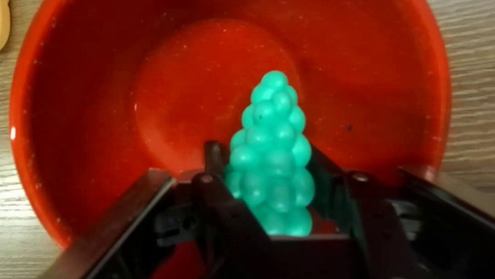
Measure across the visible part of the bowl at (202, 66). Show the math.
True span ≈ 14.7 cm
Edge pixels: (9, 116), (439, 33)
Span in pixels = √((439 - 9)² + (116 - 33)²) = 438 px
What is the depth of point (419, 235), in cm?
11.7
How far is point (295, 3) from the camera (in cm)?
15.4
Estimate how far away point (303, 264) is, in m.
0.08
